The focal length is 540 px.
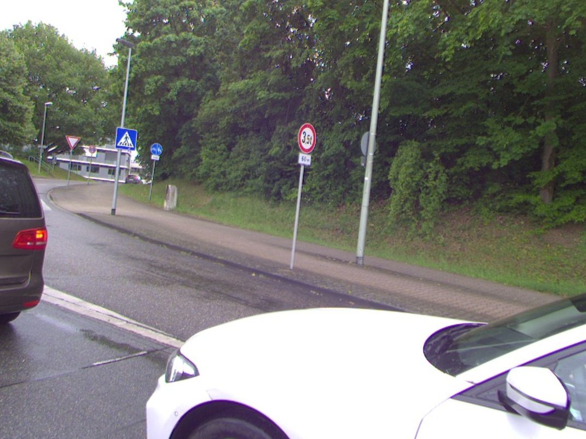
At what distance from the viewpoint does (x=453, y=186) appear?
17.8 meters

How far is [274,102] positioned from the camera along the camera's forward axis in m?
21.1

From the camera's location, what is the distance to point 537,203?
52.7 feet

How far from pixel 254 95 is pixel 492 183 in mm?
11485

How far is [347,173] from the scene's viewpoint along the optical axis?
21.4 meters

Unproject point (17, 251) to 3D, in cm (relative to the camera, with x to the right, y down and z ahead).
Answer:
(-233, 25, 449)

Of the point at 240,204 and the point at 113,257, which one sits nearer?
the point at 113,257

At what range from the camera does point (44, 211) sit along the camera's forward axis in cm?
498

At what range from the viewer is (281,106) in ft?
70.4

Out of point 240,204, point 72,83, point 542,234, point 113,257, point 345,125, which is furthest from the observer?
point 72,83

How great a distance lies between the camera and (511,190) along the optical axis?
56.7 ft

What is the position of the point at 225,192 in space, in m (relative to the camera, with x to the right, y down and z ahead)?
(-3.45, -1.31, 27.43)

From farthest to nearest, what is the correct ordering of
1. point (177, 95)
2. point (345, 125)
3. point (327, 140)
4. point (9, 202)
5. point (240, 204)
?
point (177, 95) → point (240, 204) → point (327, 140) → point (345, 125) → point (9, 202)

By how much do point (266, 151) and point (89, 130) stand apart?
54527mm

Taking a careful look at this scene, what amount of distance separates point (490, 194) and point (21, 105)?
4979 centimetres

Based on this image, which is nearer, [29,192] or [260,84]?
[29,192]

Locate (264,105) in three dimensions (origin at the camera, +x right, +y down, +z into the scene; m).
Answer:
(-1.12, -4.26, 20.73)

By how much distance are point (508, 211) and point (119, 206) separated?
16.3 meters

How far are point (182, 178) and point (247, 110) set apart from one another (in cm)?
1578

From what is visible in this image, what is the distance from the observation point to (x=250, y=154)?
25573mm

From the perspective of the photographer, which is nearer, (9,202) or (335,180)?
(9,202)

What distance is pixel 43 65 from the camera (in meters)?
68.5

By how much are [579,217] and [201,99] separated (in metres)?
23.5
